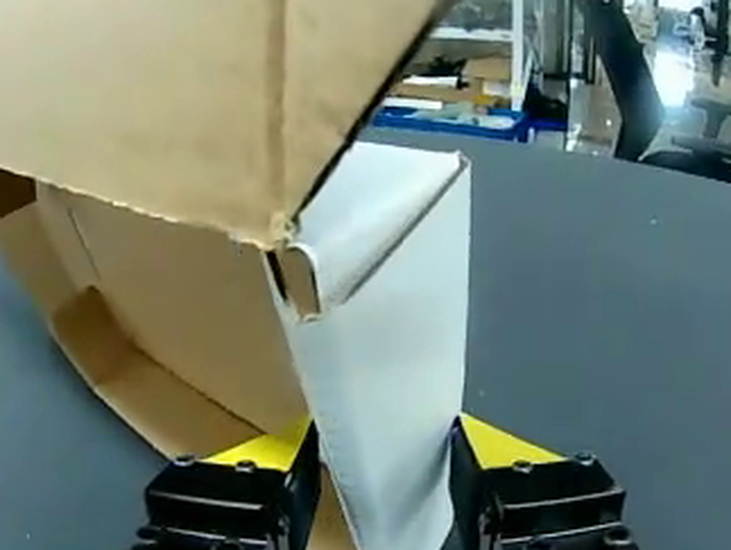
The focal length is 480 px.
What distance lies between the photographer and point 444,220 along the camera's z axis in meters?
0.08

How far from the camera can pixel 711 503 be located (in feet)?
0.44

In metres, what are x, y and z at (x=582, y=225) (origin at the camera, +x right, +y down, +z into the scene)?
(0.162, -0.036, 0.329)

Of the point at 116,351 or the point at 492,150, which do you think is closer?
the point at 116,351

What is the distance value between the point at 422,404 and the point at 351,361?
0.100ft

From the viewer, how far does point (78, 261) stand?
0.708 ft

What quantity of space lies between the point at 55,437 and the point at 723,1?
320.6 cm

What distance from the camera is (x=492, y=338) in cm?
23.6

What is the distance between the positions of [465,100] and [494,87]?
189 millimetres

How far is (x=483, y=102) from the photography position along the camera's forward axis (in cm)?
242.7

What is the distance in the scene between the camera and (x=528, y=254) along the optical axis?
0.989 feet

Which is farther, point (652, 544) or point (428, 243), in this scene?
point (652, 544)

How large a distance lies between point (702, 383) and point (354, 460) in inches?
7.91

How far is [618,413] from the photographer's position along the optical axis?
0.18 metres

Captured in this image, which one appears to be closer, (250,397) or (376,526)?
(376,526)

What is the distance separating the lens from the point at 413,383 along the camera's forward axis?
0.09 meters

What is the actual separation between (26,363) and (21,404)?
3.9 cm

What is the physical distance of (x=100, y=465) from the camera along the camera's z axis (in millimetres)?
181

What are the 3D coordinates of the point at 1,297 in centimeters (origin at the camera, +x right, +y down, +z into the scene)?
(-29.9, 2.2, 30.6)

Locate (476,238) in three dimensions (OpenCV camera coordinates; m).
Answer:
(0.077, -0.025, 0.323)

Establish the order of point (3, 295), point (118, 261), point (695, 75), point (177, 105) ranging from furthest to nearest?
point (695, 75), point (3, 295), point (118, 261), point (177, 105)

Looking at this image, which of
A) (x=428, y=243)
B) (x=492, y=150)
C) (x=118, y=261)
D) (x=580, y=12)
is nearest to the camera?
(x=428, y=243)

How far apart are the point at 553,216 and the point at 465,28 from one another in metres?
2.32
